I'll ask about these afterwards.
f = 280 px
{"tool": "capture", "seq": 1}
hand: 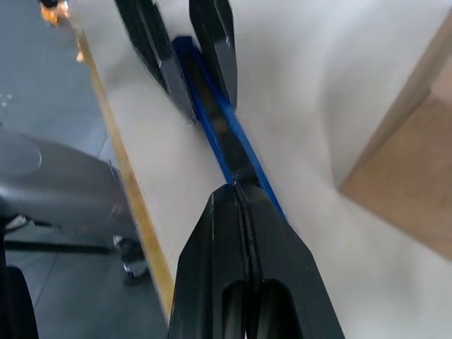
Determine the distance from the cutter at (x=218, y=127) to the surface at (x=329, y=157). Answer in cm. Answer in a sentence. The estimated distance from the surface at (x=329, y=157) to the cutter at (x=218, y=127) is 4.9 cm.
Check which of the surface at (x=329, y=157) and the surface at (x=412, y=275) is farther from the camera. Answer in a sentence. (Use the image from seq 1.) Comparing the surface at (x=329, y=157) with the surface at (x=412, y=275), the object at greater depth is the surface at (x=329, y=157).
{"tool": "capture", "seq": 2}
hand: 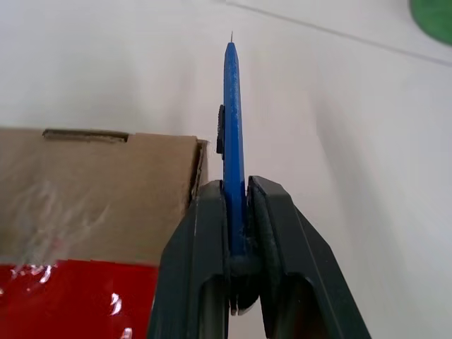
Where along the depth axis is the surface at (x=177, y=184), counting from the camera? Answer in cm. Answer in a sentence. The depth at the surface at (x=177, y=184) is 11.0 cm.
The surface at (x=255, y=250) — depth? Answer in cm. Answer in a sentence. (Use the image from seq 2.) The distance between the lens and the surface at (x=255, y=250) is 7.0 cm.
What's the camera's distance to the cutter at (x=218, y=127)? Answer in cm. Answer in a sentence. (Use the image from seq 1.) The camera's distance to the cutter at (x=218, y=127) comes out to 11.5 cm.
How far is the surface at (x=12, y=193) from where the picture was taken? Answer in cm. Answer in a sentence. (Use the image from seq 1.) The surface at (x=12, y=193) is at a depth of 26.1 cm.
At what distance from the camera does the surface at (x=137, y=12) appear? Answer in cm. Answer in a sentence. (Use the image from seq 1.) In camera coordinates, the surface at (x=137, y=12) has a depth of 10.5 cm.
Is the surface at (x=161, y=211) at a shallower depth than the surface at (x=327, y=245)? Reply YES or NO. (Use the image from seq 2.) NO
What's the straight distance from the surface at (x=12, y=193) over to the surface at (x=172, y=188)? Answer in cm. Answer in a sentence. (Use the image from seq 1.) Measured point to point, the surface at (x=12, y=193) and the surface at (x=172, y=188) are 22.9 cm apart.
